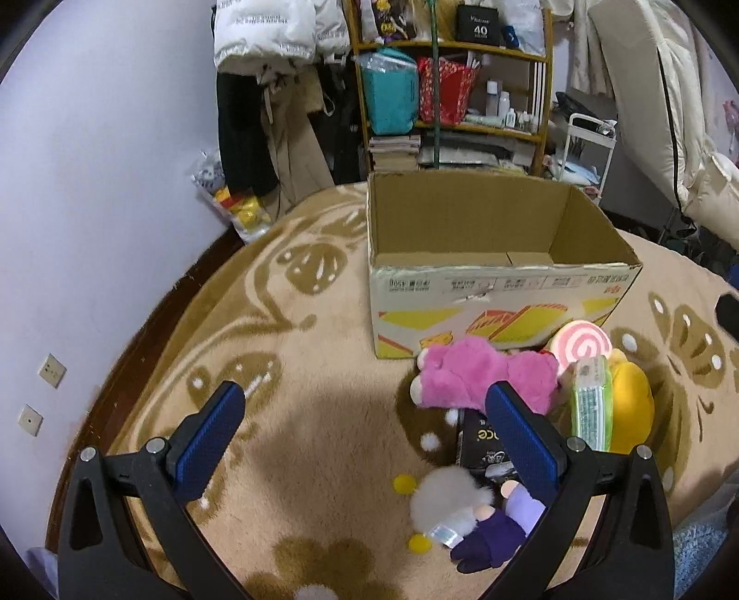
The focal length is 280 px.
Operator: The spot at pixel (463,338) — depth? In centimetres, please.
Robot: Approx. 22.9 centimetres
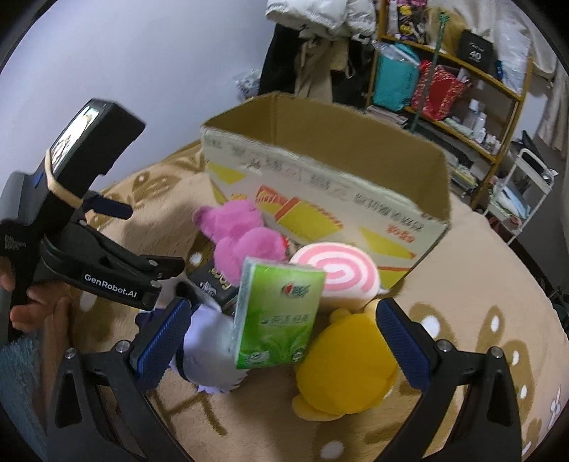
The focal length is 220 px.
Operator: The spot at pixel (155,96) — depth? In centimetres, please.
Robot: Approx. 77.7 centimetres
